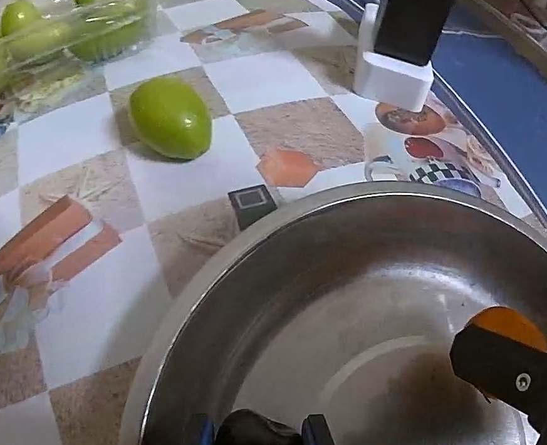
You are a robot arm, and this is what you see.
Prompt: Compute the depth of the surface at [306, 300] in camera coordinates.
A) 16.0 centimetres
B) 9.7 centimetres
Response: A) 16.0 centimetres

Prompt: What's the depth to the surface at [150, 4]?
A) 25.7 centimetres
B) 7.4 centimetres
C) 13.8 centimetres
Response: A) 25.7 centimetres

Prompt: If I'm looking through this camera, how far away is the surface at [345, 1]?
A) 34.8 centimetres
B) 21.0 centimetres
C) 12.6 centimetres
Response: A) 34.8 centimetres

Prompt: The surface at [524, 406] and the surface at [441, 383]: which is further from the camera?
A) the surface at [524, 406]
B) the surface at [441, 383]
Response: B) the surface at [441, 383]

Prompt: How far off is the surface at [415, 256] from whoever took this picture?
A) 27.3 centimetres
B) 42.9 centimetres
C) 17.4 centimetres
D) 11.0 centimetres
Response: C) 17.4 centimetres

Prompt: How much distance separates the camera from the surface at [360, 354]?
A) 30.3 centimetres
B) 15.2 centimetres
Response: B) 15.2 centimetres

